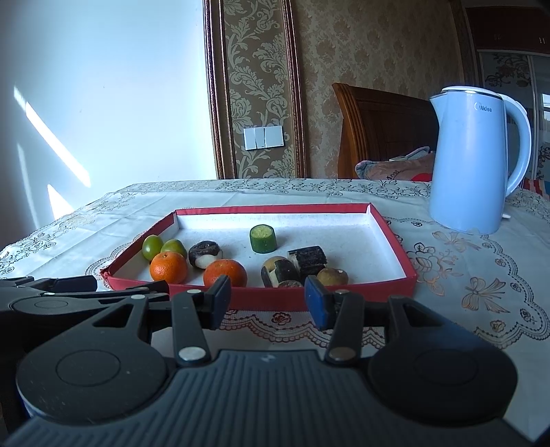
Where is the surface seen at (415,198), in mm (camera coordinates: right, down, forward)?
(312, -39, 475)

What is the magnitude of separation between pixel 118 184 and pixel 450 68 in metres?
2.753

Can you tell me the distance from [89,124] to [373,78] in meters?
1.494

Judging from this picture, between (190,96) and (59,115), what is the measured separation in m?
0.573

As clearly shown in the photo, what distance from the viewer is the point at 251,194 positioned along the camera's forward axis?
56.1 centimetres

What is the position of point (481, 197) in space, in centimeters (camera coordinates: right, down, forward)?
(33.6, -3.1, 29.5)

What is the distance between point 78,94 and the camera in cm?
73.0

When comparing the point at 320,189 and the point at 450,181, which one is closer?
the point at 450,181

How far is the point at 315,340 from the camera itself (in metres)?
0.188

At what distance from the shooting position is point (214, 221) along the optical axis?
1.320 feet

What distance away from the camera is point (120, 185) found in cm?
91.6

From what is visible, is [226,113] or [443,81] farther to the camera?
[443,81]

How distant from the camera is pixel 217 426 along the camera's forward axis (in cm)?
3.4

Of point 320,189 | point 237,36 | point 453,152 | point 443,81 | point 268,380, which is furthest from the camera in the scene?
point 443,81

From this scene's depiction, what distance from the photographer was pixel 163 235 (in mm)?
369

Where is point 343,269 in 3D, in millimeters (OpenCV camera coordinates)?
(86, 58, 275)

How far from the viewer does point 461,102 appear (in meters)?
0.280

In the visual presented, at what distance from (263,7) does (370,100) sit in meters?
0.744

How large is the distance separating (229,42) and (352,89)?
2.209 ft

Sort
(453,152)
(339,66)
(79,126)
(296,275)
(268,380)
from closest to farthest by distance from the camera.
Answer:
(268,380), (296,275), (453,152), (79,126), (339,66)

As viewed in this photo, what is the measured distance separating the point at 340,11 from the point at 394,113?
0.688 m

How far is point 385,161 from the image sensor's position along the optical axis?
1.166 metres

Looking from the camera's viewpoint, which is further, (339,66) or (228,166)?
(339,66)
